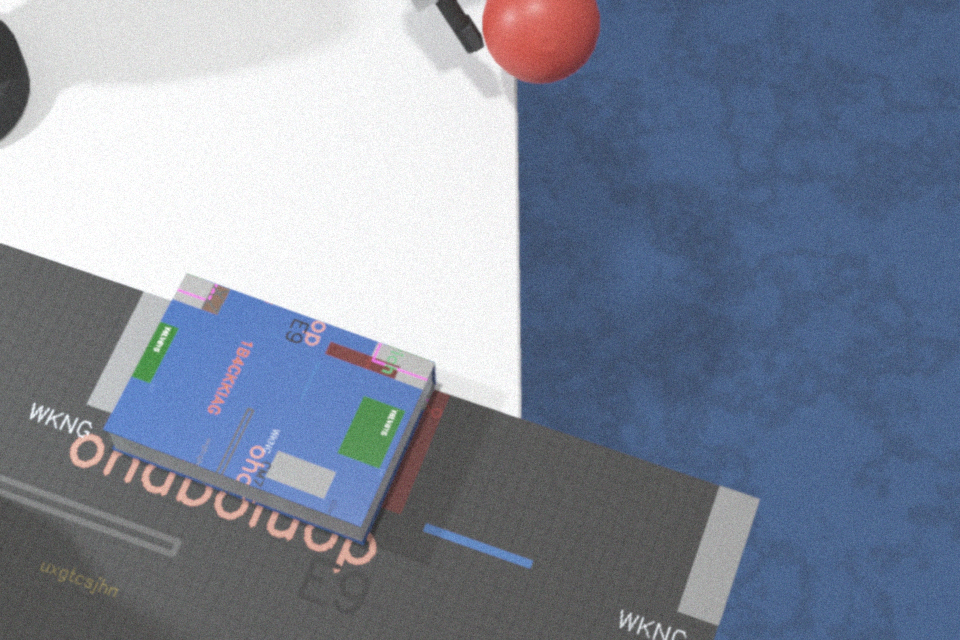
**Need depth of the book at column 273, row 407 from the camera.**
approximately 118.5 centimeters

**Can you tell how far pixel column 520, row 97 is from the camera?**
approximately 226.3 centimeters

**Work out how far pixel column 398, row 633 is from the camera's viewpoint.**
approximately 115.2 centimeters

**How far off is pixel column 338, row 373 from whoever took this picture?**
approximately 119.5 centimeters

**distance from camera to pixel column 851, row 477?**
approximately 204.2 centimeters

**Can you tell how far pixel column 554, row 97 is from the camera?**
approximately 226.3 centimeters

